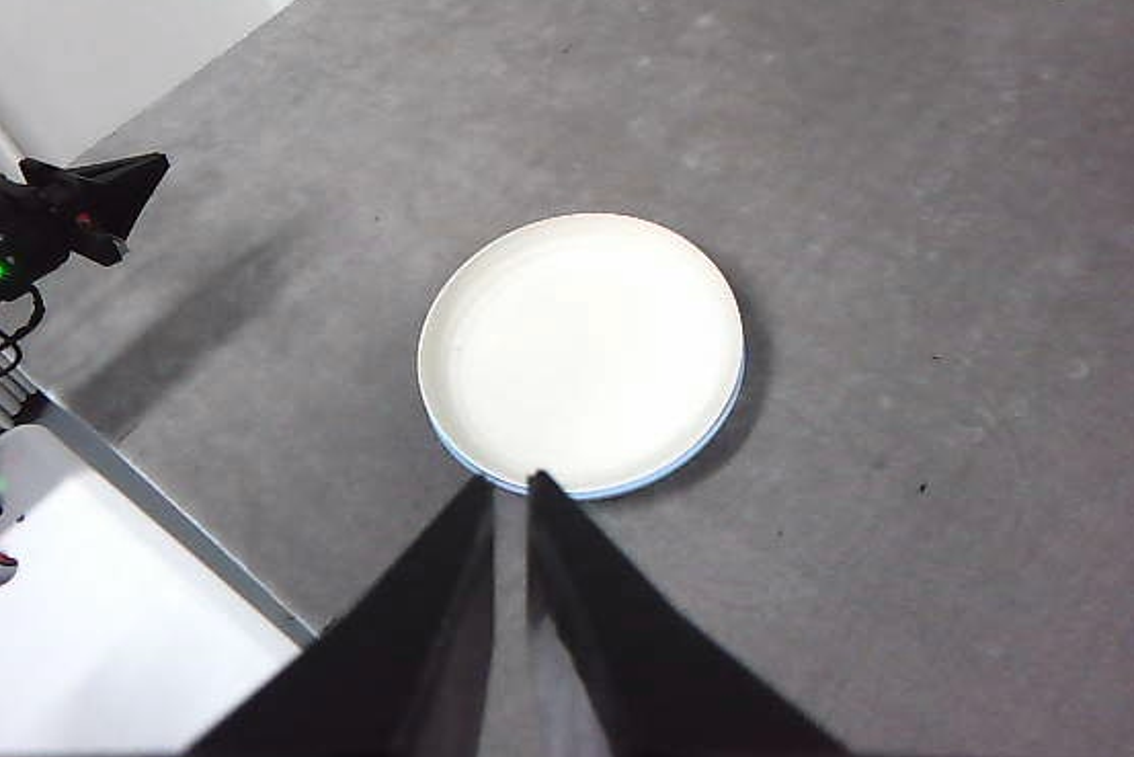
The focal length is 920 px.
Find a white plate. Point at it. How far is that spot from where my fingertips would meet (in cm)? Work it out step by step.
Where the fingertips would meet: pixel (513, 504), depth: about 12.3 cm
White plate: pixel (583, 345), depth: about 58.8 cm
Forward = object depth - fingertip depth = 58.8 - 12.3 = 46.5 cm
Right of the fingertips: about 4.8 cm
Down from the fingertips: about 1.1 cm
Straight-line distance = sqrt(forward^2 + right^2 + down^2) = sqrt(46.5^2 + 4.8^2 + 1.1^2) = 46.8 cm
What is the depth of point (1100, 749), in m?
0.40
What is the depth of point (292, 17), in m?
0.95
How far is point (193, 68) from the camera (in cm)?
160.8
